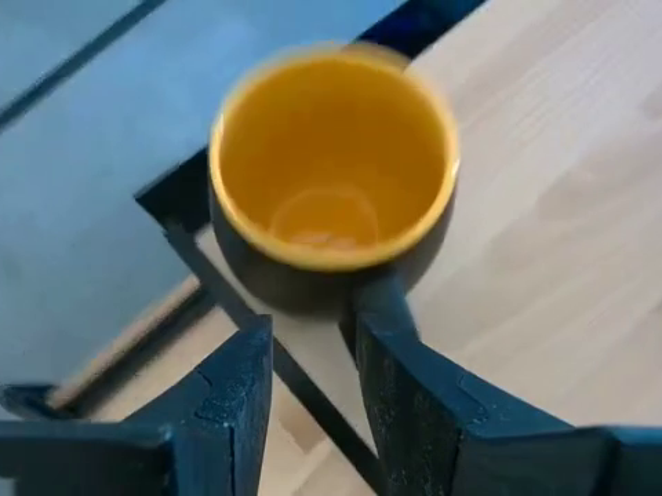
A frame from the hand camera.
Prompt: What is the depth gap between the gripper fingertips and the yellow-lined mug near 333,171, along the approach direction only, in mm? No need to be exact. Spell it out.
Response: One hundred seventeen millimetres.

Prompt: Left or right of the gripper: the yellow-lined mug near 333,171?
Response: Right.

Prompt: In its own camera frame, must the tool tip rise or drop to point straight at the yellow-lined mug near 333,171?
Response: Up.

